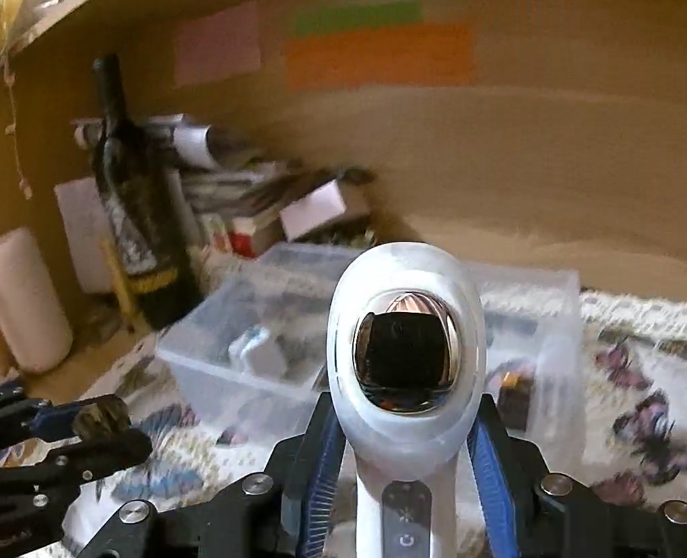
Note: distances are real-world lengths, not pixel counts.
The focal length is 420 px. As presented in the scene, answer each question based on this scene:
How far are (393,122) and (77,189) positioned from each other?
0.379m

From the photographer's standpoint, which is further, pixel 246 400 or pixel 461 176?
pixel 461 176

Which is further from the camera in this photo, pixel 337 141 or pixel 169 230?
pixel 337 141

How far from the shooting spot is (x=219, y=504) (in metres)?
0.071

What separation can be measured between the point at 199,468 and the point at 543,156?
40.1 cm

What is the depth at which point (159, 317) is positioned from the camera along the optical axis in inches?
16.44

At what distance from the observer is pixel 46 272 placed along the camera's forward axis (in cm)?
38.3

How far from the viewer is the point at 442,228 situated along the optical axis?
0.445 m

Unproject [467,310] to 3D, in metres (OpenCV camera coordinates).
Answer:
(0.033, 0.008, 0.107)

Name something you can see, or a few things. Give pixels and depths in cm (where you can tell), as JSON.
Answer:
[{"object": "bin", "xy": [251, 358], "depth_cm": 29.7}, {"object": "pale pink mug", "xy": [19, 311]}]

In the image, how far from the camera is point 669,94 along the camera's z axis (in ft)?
0.887

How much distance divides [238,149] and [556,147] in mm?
347

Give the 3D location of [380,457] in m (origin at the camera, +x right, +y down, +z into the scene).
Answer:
(0.009, 0.045, 0.097)

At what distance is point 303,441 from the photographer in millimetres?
93

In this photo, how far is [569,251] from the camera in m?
0.392

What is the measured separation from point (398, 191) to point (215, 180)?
197 millimetres

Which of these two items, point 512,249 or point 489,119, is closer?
point 489,119

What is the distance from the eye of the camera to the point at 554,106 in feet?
1.096
